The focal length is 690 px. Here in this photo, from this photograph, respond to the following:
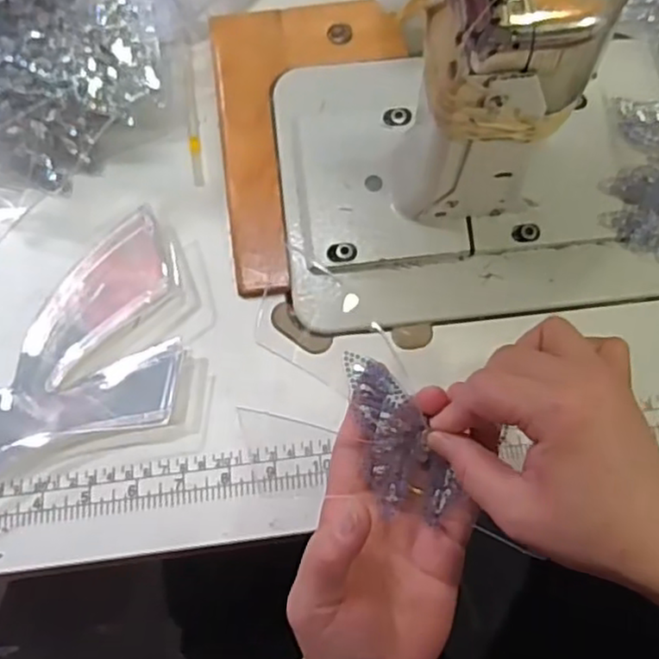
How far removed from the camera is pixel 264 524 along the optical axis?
1.259 ft

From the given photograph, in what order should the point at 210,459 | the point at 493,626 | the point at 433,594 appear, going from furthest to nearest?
the point at 493,626 > the point at 210,459 > the point at 433,594

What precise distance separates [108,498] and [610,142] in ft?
1.220

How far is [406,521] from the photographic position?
0.324m

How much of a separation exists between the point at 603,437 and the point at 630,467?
0.016m

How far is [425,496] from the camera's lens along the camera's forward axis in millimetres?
325

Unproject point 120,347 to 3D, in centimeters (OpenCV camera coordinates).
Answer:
(-12.0, 1.2, 42.4)

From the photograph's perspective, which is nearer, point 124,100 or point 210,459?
point 210,459

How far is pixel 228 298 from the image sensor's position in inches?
17.14

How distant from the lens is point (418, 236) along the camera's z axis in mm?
422

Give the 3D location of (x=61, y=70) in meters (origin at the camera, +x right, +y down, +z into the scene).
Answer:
(-0.149, -0.146, 0.425)

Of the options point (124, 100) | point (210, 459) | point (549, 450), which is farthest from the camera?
point (124, 100)

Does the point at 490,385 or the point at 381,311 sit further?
the point at 381,311

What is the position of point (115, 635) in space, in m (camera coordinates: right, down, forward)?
(-0.319, 0.465, 1.066)

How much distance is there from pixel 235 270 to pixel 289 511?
0.496 feet

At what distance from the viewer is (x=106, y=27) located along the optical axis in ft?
1.429

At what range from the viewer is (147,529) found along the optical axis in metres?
0.389

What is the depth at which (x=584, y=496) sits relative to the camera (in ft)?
0.823

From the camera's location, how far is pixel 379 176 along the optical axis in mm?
430

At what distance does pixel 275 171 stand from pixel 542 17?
0.727 ft

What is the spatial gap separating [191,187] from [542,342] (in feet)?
0.868

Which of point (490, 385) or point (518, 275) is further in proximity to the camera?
point (518, 275)

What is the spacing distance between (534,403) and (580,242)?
7.59 inches
